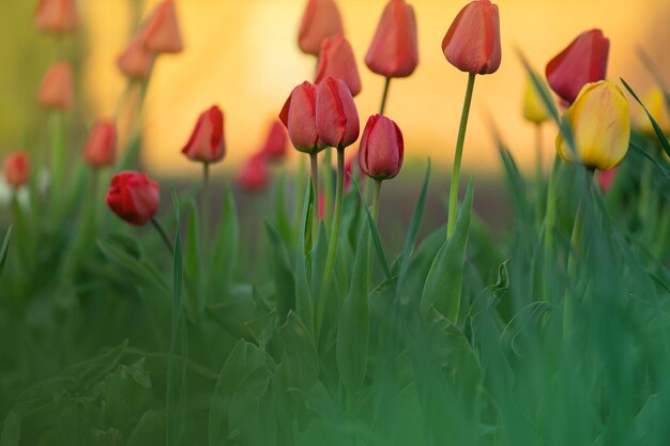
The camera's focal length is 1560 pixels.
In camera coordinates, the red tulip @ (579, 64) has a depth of 115.4 centimeters.
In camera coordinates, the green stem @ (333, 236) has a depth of 110.1 centimeters.
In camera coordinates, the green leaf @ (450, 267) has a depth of 110.8 centimeters.
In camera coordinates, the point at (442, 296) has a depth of 111.7 centimeters.
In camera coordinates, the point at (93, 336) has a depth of 152.3 centimeters.
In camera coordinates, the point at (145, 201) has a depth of 128.5 centimeters.
